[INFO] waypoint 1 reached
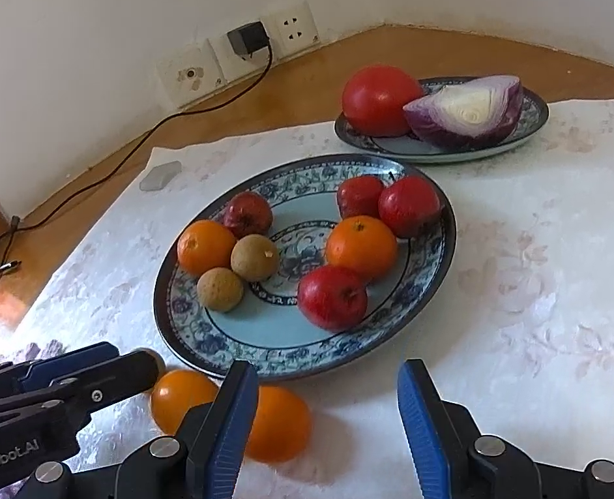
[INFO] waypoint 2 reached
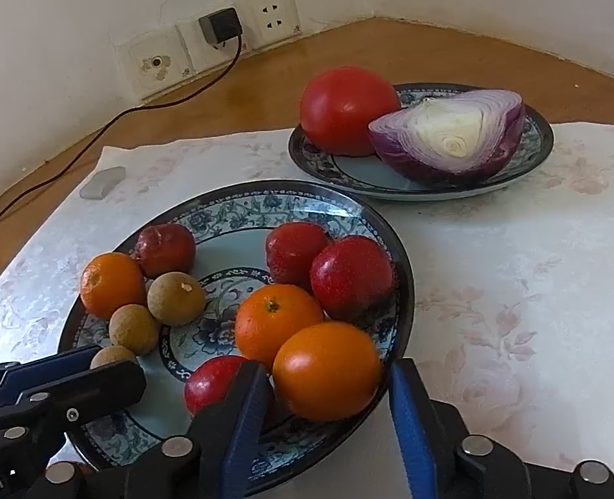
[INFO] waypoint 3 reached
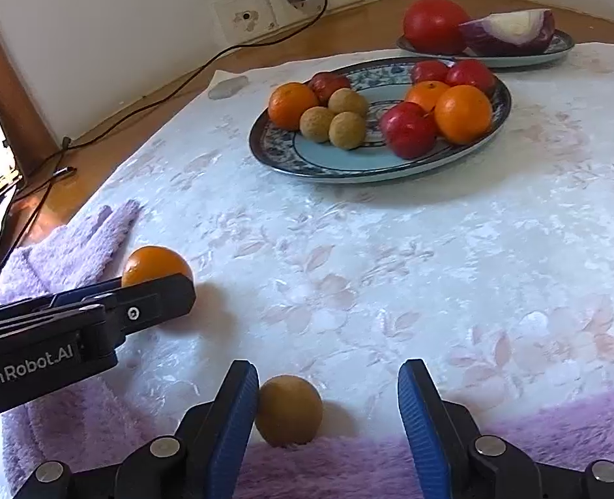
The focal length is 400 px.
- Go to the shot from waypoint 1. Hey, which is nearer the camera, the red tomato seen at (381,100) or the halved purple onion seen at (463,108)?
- the halved purple onion
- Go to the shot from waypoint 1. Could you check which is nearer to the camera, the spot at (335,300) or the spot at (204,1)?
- the spot at (335,300)
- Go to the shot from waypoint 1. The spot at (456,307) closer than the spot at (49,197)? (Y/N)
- Y
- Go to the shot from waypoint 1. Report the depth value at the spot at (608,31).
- about 317mm
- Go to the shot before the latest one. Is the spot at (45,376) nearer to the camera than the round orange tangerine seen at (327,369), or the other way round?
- the round orange tangerine seen at (327,369)
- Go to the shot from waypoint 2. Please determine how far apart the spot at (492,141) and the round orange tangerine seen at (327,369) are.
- about 129mm
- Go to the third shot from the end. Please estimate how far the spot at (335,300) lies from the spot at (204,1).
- about 562mm
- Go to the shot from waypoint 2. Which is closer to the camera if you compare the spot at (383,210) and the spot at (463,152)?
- the spot at (463,152)
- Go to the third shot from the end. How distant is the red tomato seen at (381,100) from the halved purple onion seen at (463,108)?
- about 78mm
